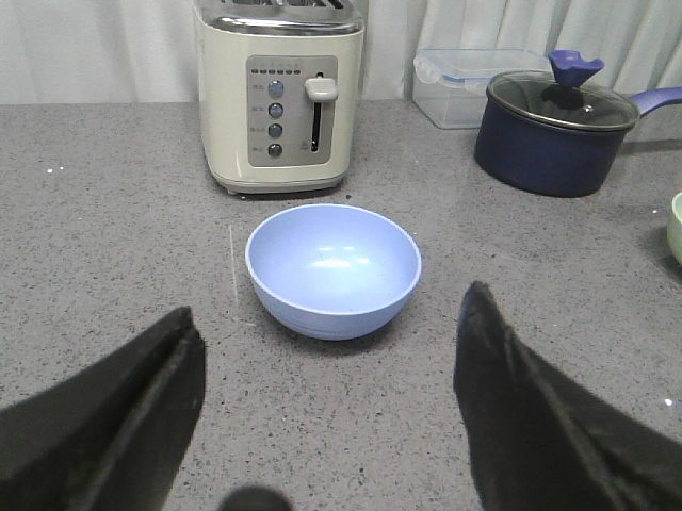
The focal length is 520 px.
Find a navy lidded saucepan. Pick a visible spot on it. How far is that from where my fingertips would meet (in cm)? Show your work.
Where the fingertips would meet: at (339, 383), depth ≈ 11.6 cm
Navy lidded saucepan: at (552, 133), depth ≈ 55.2 cm
Ahead = object depth - fingertip depth = 55.2 - 11.6 = 43.6 cm
Right of the fingertips ≈ 22.1 cm
Down from the fingertips ≈ -13.8 cm
Distance = √(ahead² + right² + down²) = √(43.6² + 22.1² + (-13.8)²) = 50.8 cm
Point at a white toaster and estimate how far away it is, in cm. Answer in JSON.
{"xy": [280, 96], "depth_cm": 47.7}
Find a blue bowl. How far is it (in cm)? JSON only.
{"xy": [334, 270], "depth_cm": 45.3}
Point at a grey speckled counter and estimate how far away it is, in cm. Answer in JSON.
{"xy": [107, 213], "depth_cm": 50.7}
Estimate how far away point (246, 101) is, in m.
0.47
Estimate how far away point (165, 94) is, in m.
0.72
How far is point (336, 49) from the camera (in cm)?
46.6
